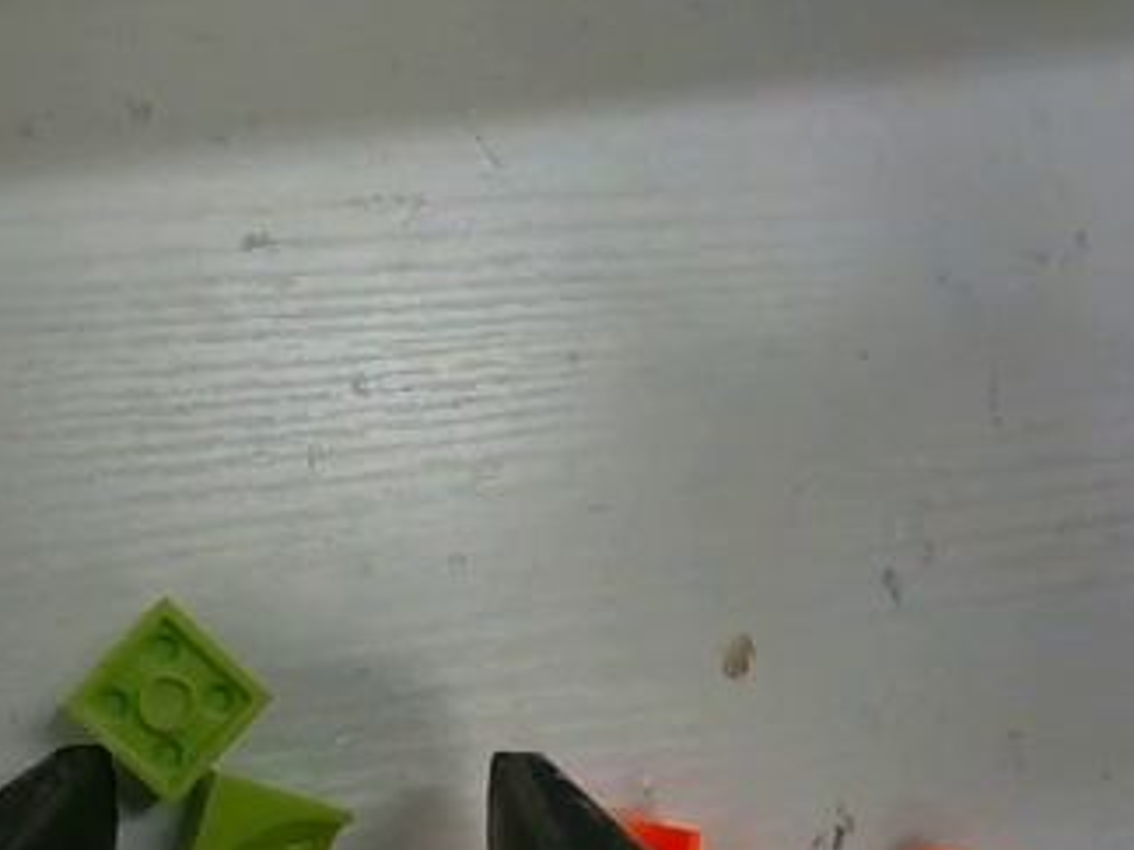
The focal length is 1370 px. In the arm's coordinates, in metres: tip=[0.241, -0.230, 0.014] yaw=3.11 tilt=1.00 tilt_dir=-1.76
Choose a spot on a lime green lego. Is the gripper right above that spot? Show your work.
Lime green lego: at (166, 701)
Spot straight below the gripper: (318, 781)
Error right in the picture ≈ -0.016 m
Error up in the picture ≈ 0.008 m
Picture right, in the arm's axes = (cos(yaw), sin(yaw)) = (cos(3.11), sin(3.11)) = (-1.000, 0.032)
Picture up, in the arm's axes = (-sin(yaw), cos(yaw)) = (-0.032, -1.000)
Move = error right × picture right + error up × picture up = -0.016 × (-1.000, 0.032) + 0.008 × (-0.032, -1.000) = (0.016, -0.009) m
Goal = tip + move = (0.241, -0.230) + (0.016, -0.009) = (0.257, -0.239) m
Length of the move = √(0.016² + (-0.009)²) = 0.018 m
Lined up (within 0.02 m)? 0.018 < 0.02, so yes
